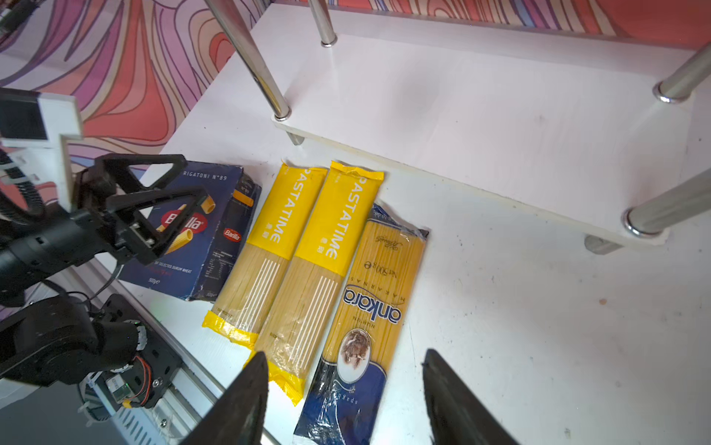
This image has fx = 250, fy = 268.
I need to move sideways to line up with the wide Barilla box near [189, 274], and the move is 20.4 centimeters to the left.
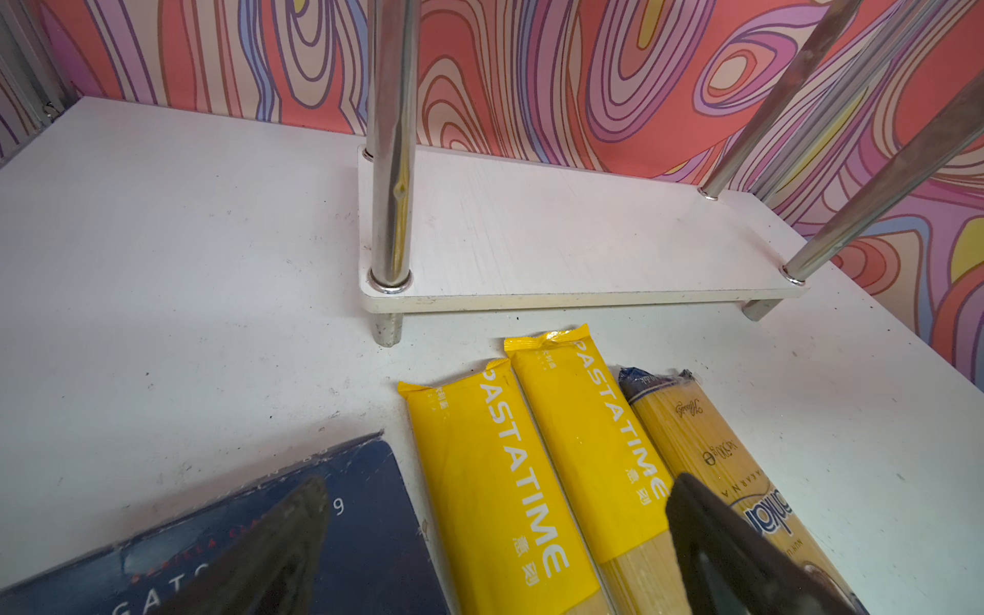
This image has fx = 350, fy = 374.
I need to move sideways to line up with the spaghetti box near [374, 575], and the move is 4.9 centimeters to the left.
